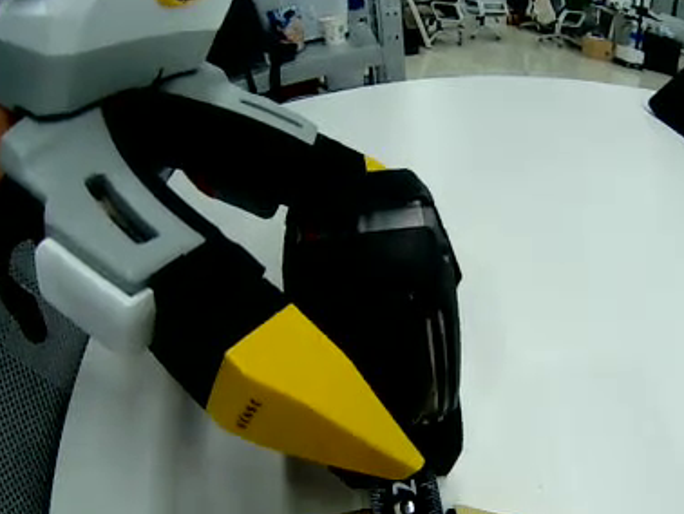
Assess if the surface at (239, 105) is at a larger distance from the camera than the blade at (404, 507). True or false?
True.
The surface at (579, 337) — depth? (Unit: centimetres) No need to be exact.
About 14 centimetres.
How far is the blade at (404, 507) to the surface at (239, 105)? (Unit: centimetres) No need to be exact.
About 15 centimetres.
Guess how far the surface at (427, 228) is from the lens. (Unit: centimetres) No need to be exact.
About 9 centimetres.
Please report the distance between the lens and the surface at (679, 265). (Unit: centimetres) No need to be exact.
About 16 centimetres.
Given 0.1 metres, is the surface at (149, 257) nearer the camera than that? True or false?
True.
